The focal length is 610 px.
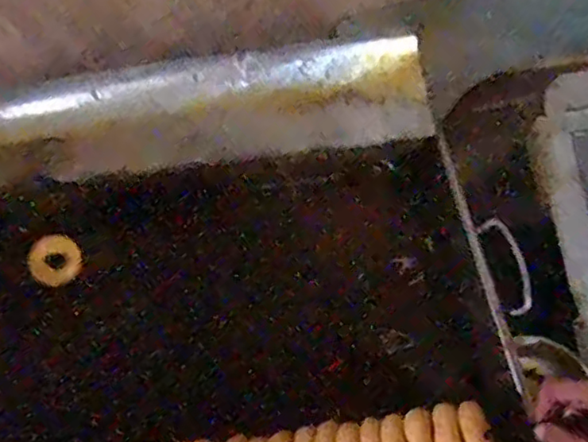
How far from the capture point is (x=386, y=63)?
86.1 centimetres

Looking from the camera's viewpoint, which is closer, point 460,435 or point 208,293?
point 460,435

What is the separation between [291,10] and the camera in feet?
2.711

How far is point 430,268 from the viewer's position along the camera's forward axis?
83.4 cm

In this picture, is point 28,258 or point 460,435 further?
point 28,258

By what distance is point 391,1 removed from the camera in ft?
2.718

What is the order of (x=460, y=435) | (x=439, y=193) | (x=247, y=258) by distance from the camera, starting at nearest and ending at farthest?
(x=460, y=435)
(x=439, y=193)
(x=247, y=258)

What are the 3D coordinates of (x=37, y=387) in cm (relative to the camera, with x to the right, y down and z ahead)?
(-35.3, 22.9, 84.2)

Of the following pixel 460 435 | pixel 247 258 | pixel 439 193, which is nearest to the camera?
pixel 460 435

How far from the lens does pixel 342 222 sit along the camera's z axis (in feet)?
2.814

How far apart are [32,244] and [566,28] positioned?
2.641 feet

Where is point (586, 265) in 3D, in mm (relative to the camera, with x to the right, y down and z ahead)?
(386, 58, 807)

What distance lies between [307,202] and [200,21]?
28.2 cm

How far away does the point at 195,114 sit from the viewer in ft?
2.850

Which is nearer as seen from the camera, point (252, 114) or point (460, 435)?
point (460, 435)

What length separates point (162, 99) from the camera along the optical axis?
0.854m

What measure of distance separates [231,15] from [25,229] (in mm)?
418

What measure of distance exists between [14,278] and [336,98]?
0.518 m

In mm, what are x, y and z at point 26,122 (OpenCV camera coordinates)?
(-364, -133, 832)

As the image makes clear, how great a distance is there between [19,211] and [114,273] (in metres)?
0.161

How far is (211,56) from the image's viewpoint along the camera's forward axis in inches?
32.67

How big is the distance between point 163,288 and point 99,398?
6.74 inches

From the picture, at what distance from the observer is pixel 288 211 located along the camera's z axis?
2.861 ft
